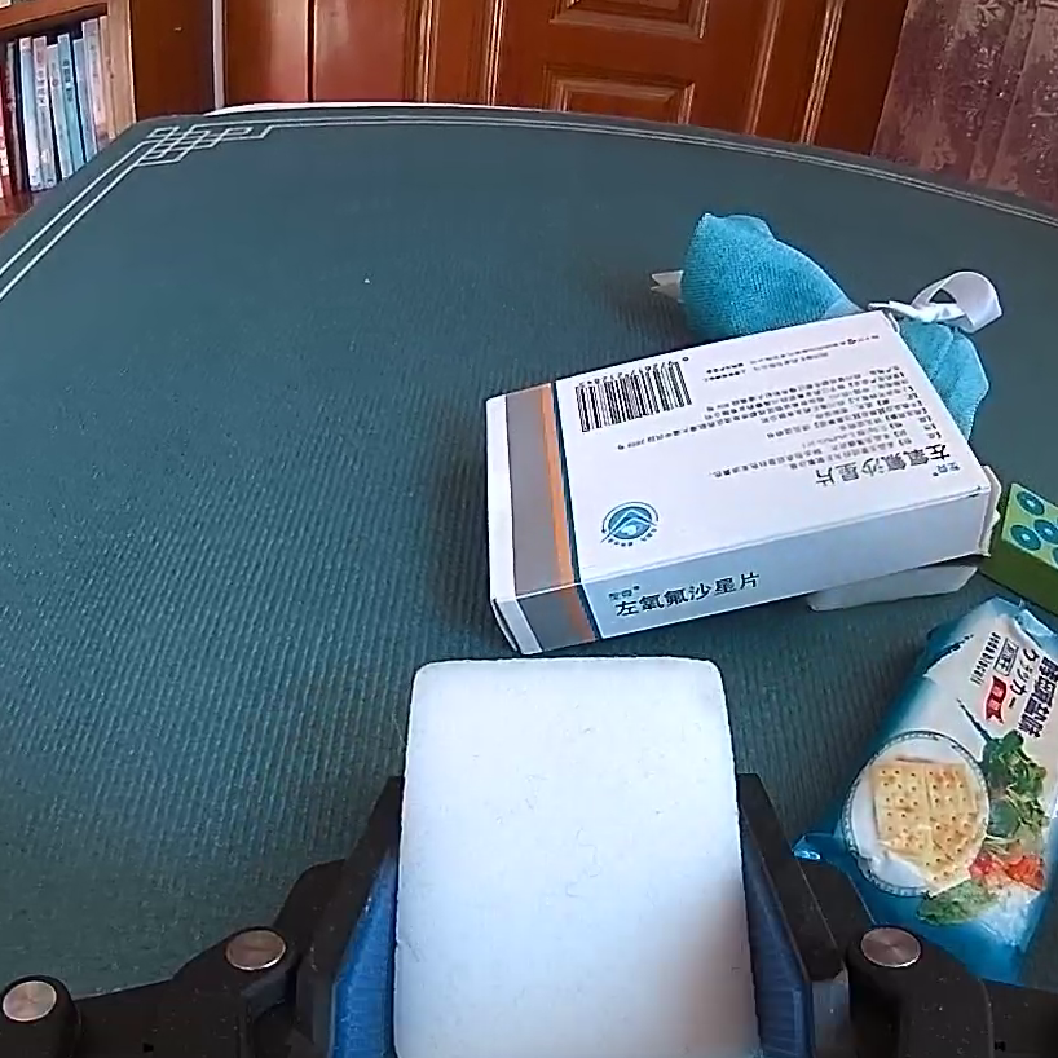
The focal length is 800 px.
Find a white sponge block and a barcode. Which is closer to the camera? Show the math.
White sponge block: at (571, 908), depth ≈ 9.3 cm
Barcode: at (656, 388), depth ≈ 17.8 cm
Depths: 9.3 < 17.8
Closer: white sponge block
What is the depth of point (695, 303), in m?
0.238
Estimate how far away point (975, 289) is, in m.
0.219
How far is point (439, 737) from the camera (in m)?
0.106
